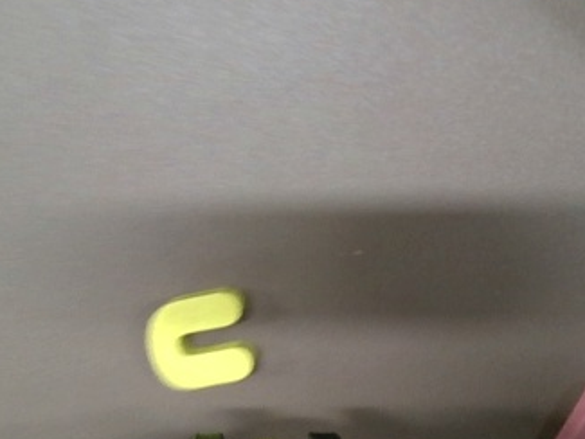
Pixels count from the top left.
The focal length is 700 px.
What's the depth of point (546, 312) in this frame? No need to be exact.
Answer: 0.18m
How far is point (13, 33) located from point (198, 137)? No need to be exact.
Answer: 0.05m
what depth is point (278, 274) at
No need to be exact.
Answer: 0.18m
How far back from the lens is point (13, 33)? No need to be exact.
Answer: 0.18m
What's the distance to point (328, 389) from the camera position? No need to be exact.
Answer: 0.18m
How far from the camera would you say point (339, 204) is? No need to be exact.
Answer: 0.18m
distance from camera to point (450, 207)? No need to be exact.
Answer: 0.18m
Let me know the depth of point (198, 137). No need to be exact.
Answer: 0.18m
